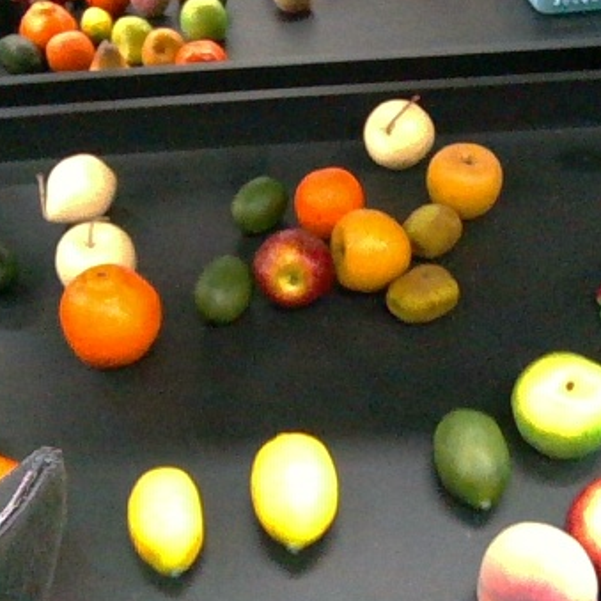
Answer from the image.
Q1. would the lemon @ (295, 490) be more than 3.4 inches across
A1. no

Q2. Ignore everything else; how wide is the orange @ (109, 307)? Tell me briefly.
A2. About 3.8 inches.

Q3. Give me the range from the camera to the orange @ (109, 307). Tell me briefly.
A3. Estimated at 25.7 inches.

Q4. I'd like to know the distance between the lemon @ (295, 490) and the orange @ (109, 307). Tell me briefly.
A4. They're about 9.8 inches apart.

